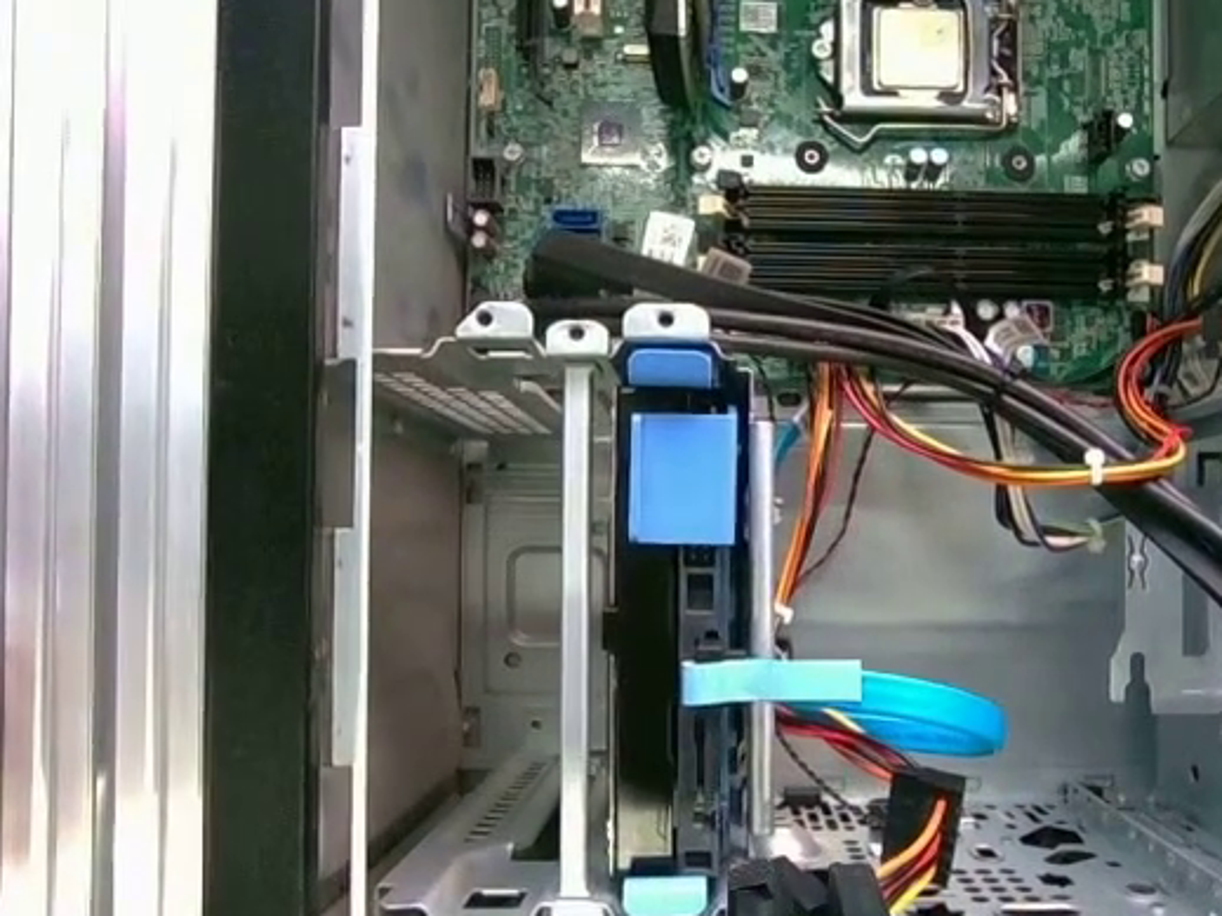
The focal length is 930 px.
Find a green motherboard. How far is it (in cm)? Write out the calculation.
Position in the image: (573, 121)
Edge pixels: (472, 127), (1152, 127)
Span in the image = 1152 - 472 = 680 px
Physical span ≈ 24.4 cm
Depth = focal length · physical span / span in the image = 930 · 24.4 / 680 = 33.4 cm
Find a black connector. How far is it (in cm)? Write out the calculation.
Position in the image: (919, 787)
Edge pixels: (887, 817), (956, 831)
Span in the image = √((956 - 887)² + (831 - 817)²) = 70 px
Physical span ≈ 1.4 cm
Depth = focal length · physical span / span in the image = 930 · 1.4 / 70 = 18.6 cm
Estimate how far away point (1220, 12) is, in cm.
30.8
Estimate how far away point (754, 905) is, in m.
0.149
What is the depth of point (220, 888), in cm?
16.4
